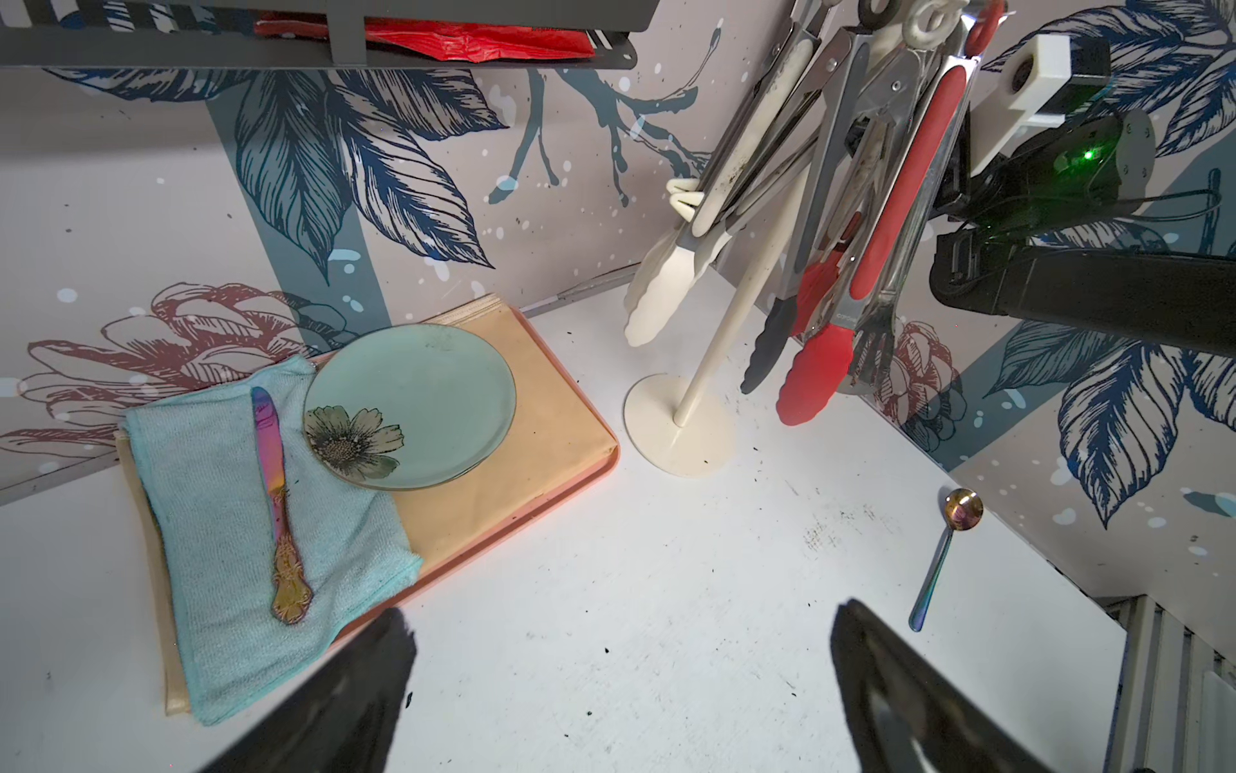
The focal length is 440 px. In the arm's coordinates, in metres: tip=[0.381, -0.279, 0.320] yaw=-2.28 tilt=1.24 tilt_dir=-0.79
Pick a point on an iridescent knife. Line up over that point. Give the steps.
Iridescent knife: at (293, 594)
Going straight down, the gripper lands at: (524, 762)
Error right in the picture ≈ -0.189 m
Error up in the picture ≈ 0.090 m
Picture right, in the arm's axes = (cos(yaw), sin(yaw)) = (cos(-2.28), sin(-2.28)) = (-0.651, -0.759)
Picture up, in the arm's axes = (-sin(yaw), cos(yaw)) = (0.759, -0.651)
Move = error right * picture right + error up * picture up = -0.189 * (-0.651, -0.759) + 0.090 * (0.759, -0.651) = (0.191, 0.085) m
New position = tip + move = (0.381, -0.279) + (0.191, 0.085) = (0.572, -0.194) m
Distance to move = sqrt(0.191^2 + 0.085^2) = 0.209 m
Lined up before the move (within 0.02 m)? 0.209 >= 0.02, so no
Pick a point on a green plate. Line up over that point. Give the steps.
Green plate: at (409, 400)
Going straight down, the gripper lands at: (524, 762)
Error right in the picture ≈ -0.159 m
Error up in the picture ≈ 0.271 m
Picture right, in the arm's axes = (cos(yaw), sin(yaw)) = (cos(-2.28), sin(-2.28)) = (-0.651, -0.759)
Picture up, in the arm's axes = (-sin(yaw), cos(yaw)) = (0.759, -0.651)
Move = error right * picture right + error up * picture up = -0.159 * (-0.651, -0.759) + 0.271 * (0.759, -0.651) = (0.309, -0.056) m
New position = tip + move = (0.381, -0.279) + (0.309, -0.056) = (0.690, -0.335) m
Distance to move = sqrt(0.309^2 + (-0.056)^2) = 0.314 m
Lined up before the move (within 0.02 m)? 0.314 >= 0.02, so no
